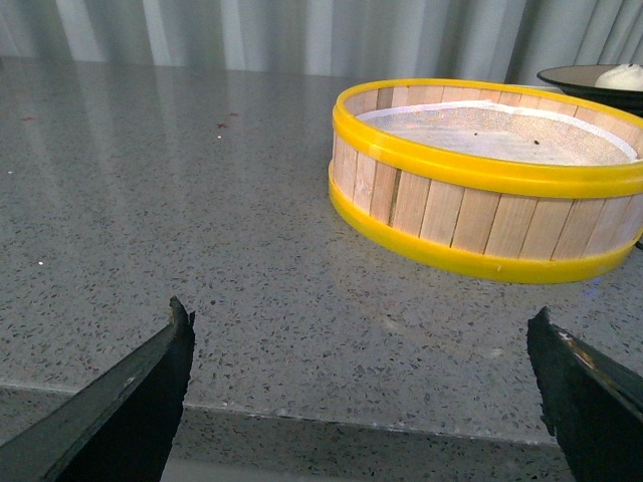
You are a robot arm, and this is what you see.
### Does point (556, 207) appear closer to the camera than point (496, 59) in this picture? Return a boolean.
True

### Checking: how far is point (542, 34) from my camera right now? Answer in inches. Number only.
26.8

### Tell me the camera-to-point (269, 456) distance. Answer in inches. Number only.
6.3

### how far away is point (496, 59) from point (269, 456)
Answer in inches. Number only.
29.5

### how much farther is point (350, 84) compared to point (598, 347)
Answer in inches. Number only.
19.8

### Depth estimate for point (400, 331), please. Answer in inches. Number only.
7.4

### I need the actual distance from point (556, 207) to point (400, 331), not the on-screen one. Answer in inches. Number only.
4.0

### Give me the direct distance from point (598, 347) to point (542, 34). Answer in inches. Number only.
27.2

